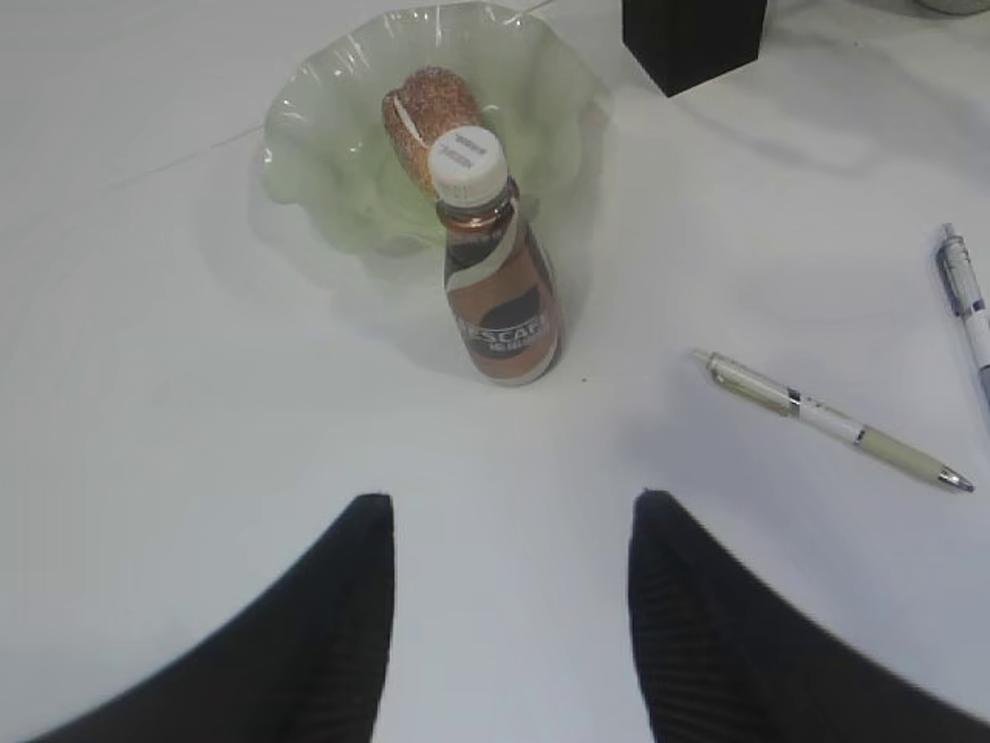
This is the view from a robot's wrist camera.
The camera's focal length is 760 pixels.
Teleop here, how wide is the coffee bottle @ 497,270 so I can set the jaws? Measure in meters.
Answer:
About 0.046 m, judging by the image.
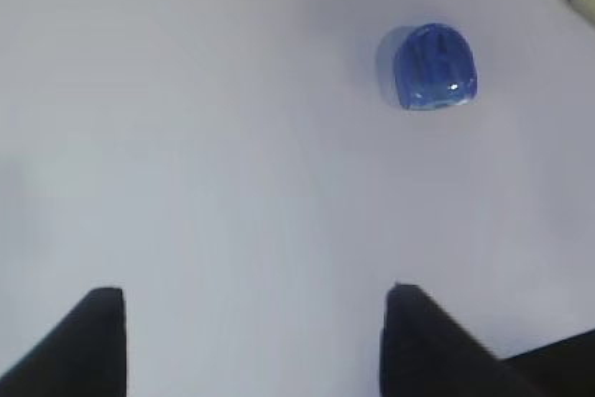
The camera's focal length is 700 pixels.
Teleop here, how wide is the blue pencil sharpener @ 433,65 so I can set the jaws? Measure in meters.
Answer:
About 0.037 m, judging by the image.
